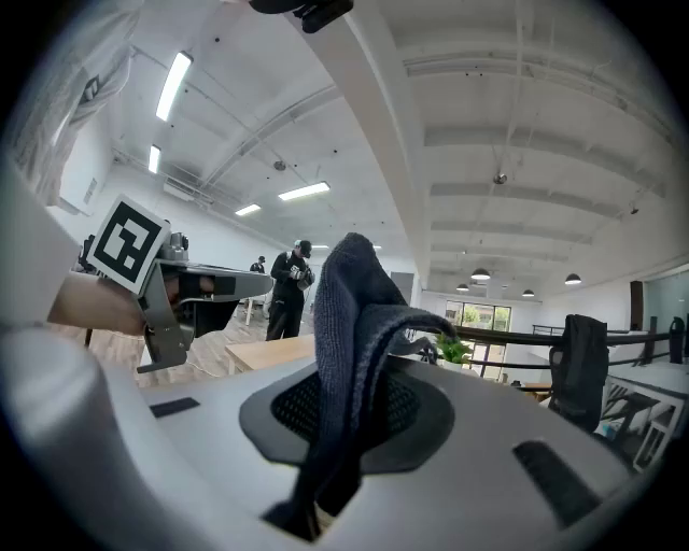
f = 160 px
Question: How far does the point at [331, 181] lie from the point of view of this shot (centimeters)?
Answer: 346.3

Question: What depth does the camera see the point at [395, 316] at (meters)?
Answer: 0.085

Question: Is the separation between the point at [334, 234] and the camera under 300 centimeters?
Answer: No.

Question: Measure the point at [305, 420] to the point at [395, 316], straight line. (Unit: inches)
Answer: 2.9

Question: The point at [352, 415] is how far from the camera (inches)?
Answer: 2.8

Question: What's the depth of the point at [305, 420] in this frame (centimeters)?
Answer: 6.6

